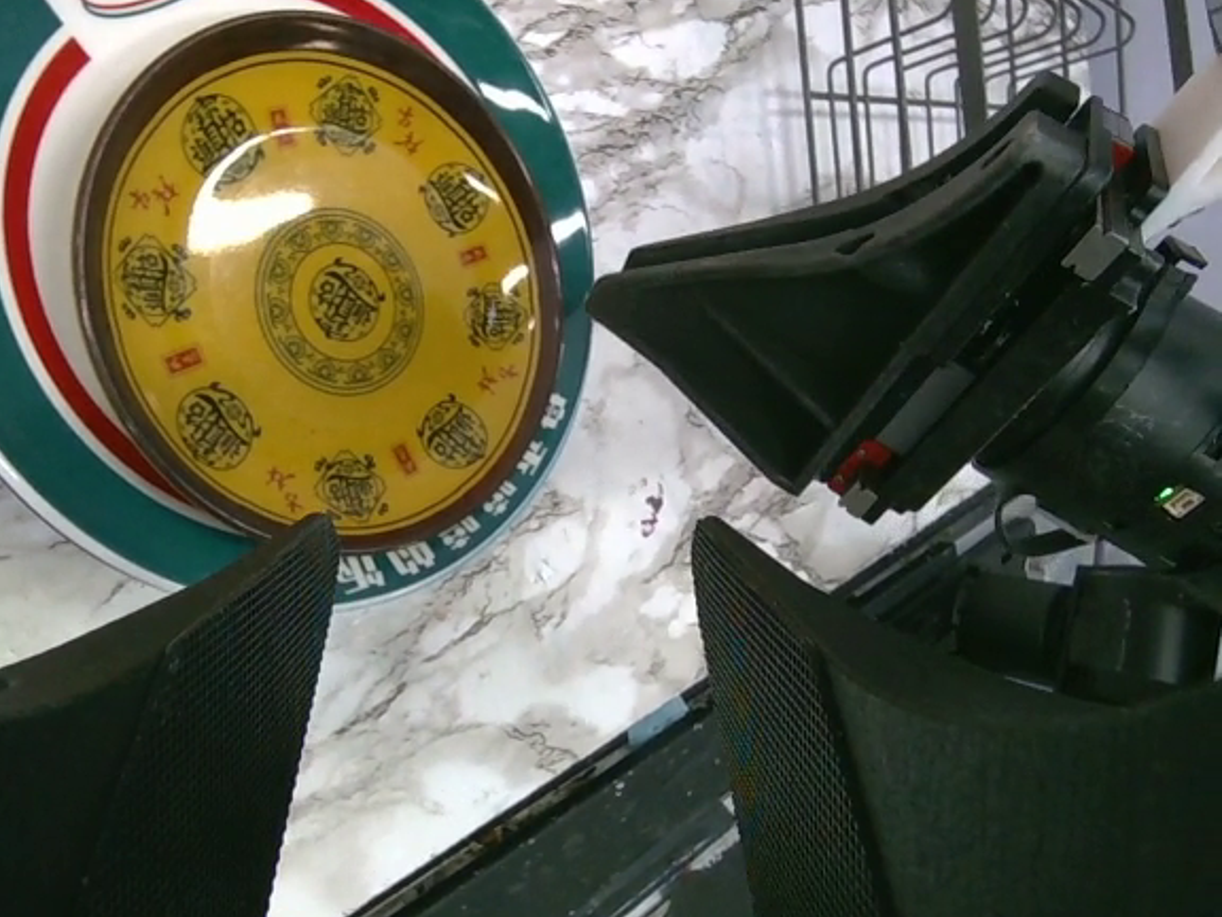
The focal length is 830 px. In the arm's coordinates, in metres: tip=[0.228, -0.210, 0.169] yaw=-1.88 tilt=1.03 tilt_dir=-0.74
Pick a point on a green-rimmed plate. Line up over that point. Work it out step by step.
Green-rimmed plate: pixel (68, 3)
Spot straight below the gripper: (314, 500)
Error right in the image ≈ -0.063 m
Error up in the image ≈ 0.117 m
Image right, in the arm's axes = (cos(yaw), sin(yaw)) = (cos(-1.88), sin(-1.88)) = (-0.304, -0.953)
Image up, in the arm's axes = (-sin(yaw), cos(yaw)) = (0.953, -0.304)
Move = error right · image right + error up · image up = -0.063 · (-0.304, -0.953) + 0.117 · (0.953, -0.304) = (0.131, 0.024) m
Goal = tip + move = (0.228, -0.210) + (0.131, 0.024) = (0.359, -0.186) m
Length of the move = √(0.131² + 0.024²) = 0.133 m
Lined up already (within 0.02 m)? 0.133 ≥ 0.02, so no
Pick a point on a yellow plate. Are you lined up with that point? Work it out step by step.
Yellow plate: pixel (319, 253)
Spot straight below the gripper: (314, 500)
Error right in the image ≈ 0.002 m
Error up in the image ≈ 0.071 m
Image right, in the arm's axes = (cos(yaw), sin(yaw)) = (cos(-1.88), sin(-1.88)) = (-0.304, -0.953)
Image up, in the arm's axes = (-sin(yaw), cos(yaw)) = (0.953, -0.304)
Move = error right · image right + error up · image up = 0.002 · (-0.304, -0.953) + 0.071 · (0.953, -0.304) = (0.067, -0.023) m
Goal = tip + move = (0.228, -0.210) + (0.067, -0.023) = (0.295, -0.233) m
Length of the move = √(0.067² + (-0.023)²) = 0.071 m
Lined up (within 0.02 m)? 0.071 ≥ 0.02, so no
